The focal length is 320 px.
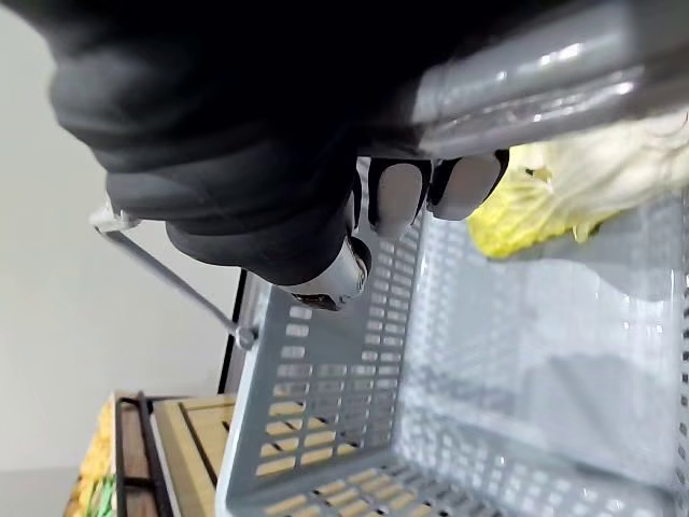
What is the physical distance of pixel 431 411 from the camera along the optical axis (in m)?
0.31

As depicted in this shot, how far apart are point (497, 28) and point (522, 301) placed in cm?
26.9

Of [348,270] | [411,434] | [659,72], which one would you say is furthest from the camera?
[411,434]

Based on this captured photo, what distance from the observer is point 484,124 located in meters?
0.06

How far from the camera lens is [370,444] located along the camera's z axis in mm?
311

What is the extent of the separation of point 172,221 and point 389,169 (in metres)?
0.05

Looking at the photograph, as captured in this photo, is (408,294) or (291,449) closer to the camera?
(291,449)

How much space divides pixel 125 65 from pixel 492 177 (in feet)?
0.28

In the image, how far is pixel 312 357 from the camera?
0.28 meters

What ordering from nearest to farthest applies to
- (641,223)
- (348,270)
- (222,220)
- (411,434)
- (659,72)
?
(659,72)
(222,220)
(348,270)
(641,223)
(411,434)

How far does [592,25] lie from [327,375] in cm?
28.0

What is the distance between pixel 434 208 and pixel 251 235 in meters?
0.06

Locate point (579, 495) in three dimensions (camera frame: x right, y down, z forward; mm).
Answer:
(173, 160, 226)

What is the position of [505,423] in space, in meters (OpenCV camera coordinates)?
(0.141, 0.127, 0.269)

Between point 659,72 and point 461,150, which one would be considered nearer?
point 659,72

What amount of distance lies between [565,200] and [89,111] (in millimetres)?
254

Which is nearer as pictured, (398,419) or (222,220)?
(222,220)

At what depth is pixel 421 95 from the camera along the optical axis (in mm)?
62

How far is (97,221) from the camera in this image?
11.1 cm

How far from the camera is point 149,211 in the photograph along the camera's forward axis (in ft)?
0.21

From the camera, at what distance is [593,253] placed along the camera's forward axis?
24.2 centimetres

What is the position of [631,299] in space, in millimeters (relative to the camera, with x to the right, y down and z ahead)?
(207, 20, 225)

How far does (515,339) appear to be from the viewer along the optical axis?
0.908ft
